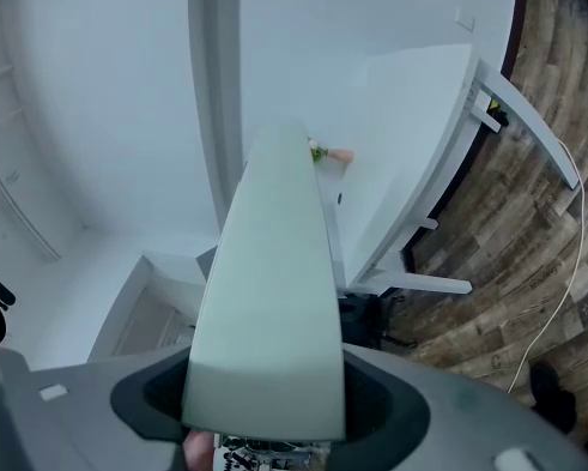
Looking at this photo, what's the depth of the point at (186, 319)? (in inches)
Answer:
roughly 131.4 inches
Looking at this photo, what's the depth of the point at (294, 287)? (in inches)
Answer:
roughly 3.9 inches
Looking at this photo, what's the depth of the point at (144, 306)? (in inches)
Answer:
roughly 91.8 inches
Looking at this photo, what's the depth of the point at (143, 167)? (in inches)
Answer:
roughly 32.9 inches
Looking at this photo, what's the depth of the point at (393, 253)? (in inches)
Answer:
roughly 56.3 inches
